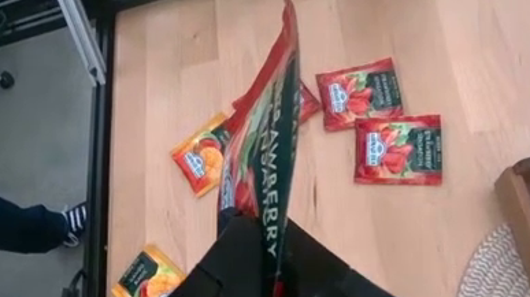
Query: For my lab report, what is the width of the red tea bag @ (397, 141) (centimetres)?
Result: I'd estimate 7.3cm.
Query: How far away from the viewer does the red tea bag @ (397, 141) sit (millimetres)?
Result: Roughly 419mm from the viewpoint.
